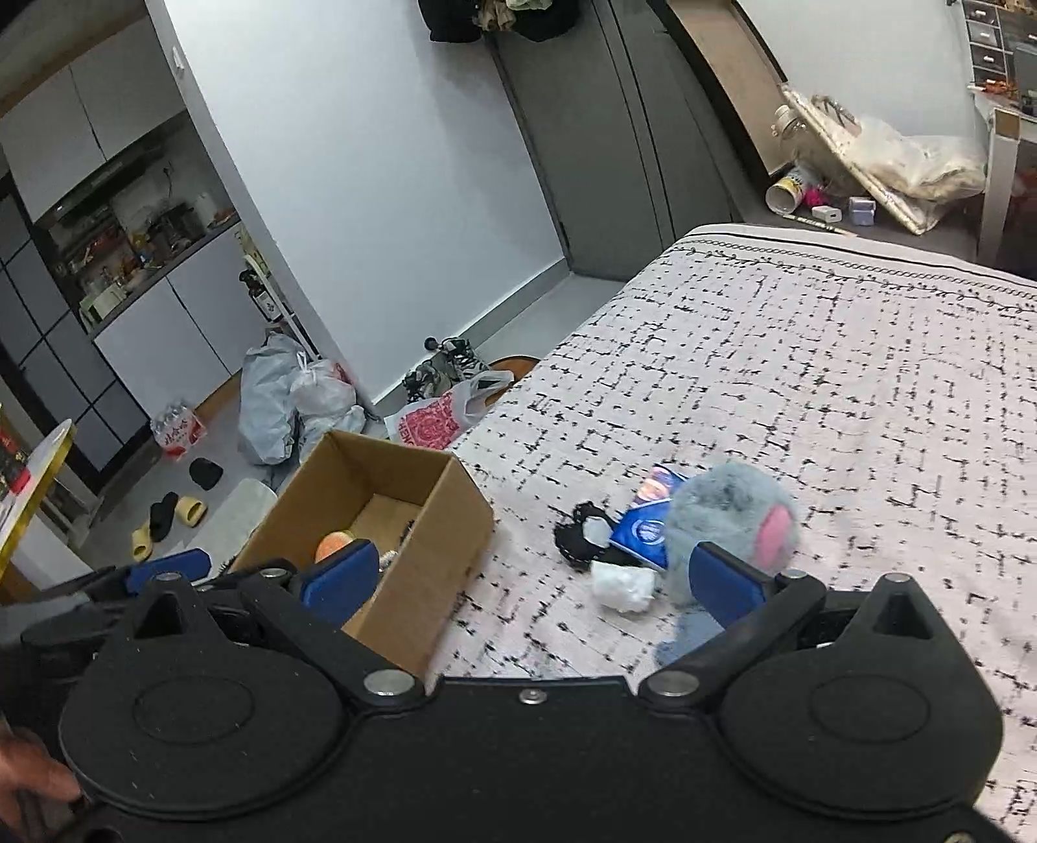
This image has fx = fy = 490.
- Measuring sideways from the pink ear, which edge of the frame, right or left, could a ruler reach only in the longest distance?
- Left.
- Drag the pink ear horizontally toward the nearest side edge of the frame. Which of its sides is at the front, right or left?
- Right.
